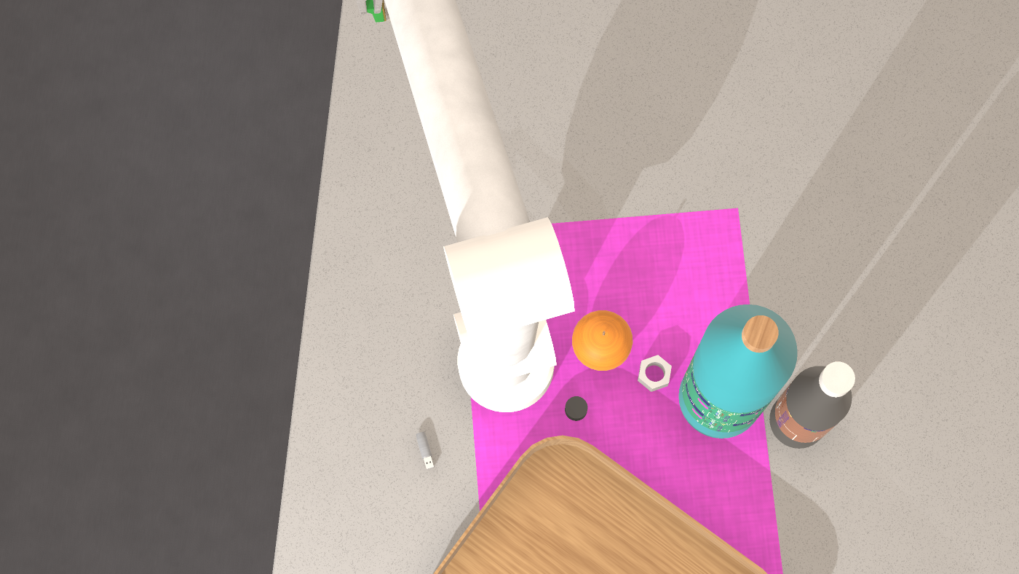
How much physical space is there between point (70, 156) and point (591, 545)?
1453 millimetres

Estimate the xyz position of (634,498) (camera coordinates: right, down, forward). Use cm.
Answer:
(12.9, 21.9, 169.0)

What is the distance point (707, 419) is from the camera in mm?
1635

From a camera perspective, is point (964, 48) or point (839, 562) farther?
point (964, 48)

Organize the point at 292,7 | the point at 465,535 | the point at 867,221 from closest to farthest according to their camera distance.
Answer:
the point at 465,535, the point at 867,221, the point at 292,7

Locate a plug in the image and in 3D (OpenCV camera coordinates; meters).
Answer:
(425, 449), at (-0.088, 0.170, 1.699)

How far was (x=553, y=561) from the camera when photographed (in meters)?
1.675

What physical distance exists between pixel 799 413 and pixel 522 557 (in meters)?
0.326

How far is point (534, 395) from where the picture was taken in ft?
5.536

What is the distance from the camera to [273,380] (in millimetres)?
2668

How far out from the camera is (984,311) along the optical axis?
1739 mm

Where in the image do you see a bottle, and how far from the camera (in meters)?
(812,404), 1.546 meters

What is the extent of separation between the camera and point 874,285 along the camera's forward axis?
1.747m

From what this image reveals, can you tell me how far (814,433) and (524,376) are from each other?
11.69 inches

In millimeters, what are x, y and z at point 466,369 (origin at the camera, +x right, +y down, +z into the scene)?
(-44, 86, 1693)

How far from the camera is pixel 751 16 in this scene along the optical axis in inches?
71.86

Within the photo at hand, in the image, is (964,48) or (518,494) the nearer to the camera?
(518,494)

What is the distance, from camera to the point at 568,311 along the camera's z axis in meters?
1.256

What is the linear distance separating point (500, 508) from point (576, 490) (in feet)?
0.265
